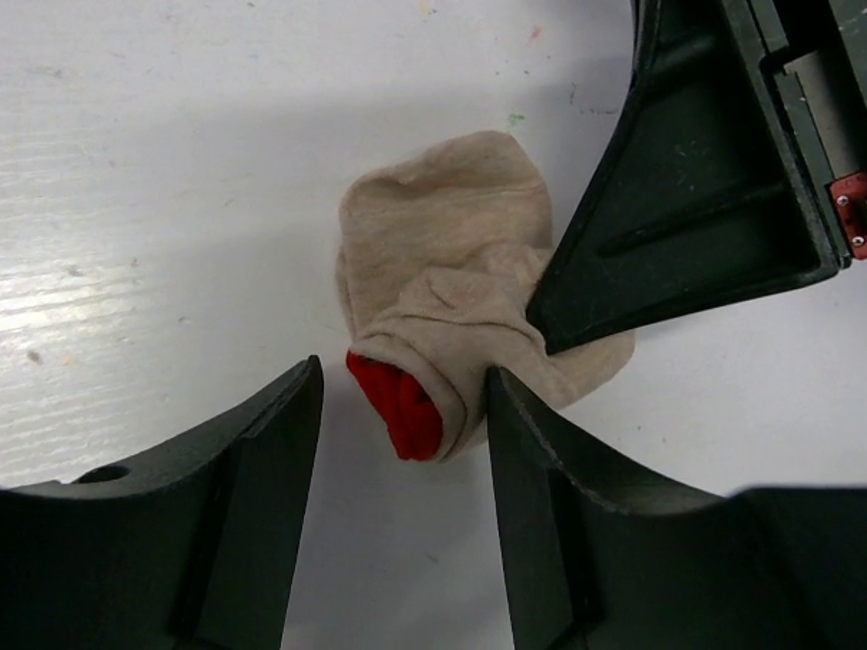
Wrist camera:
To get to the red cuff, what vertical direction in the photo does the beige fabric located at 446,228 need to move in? Down
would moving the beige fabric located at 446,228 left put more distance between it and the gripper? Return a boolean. False
